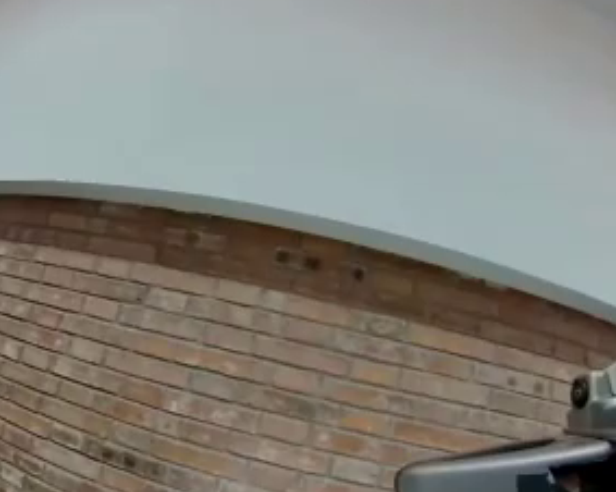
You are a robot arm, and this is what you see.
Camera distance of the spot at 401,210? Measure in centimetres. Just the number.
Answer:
72.9
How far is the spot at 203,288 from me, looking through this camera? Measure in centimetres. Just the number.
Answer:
79.6
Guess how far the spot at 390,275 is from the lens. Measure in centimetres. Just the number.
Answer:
81.7
